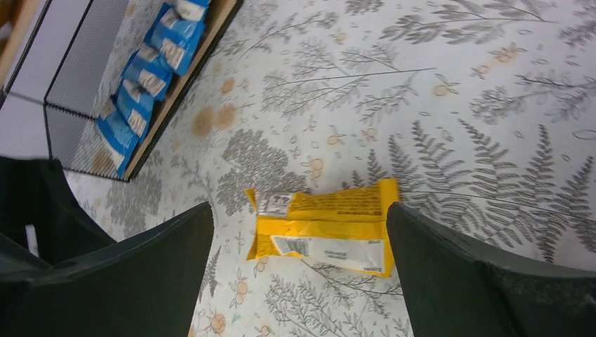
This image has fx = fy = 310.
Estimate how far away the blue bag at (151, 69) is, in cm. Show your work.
Physical span: about 4.4 cm
Edge pixels: (141, 85), (160, 57)
Span in the image = sqrt((160 - 141)^2 + (85 - 57)^2) = 34 px
Depth = focal length * physical span / span in the image = 310 * 4.4 / 34 = 40.1 cm
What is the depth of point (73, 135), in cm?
61.2
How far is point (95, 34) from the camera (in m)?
0.60
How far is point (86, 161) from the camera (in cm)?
55.1
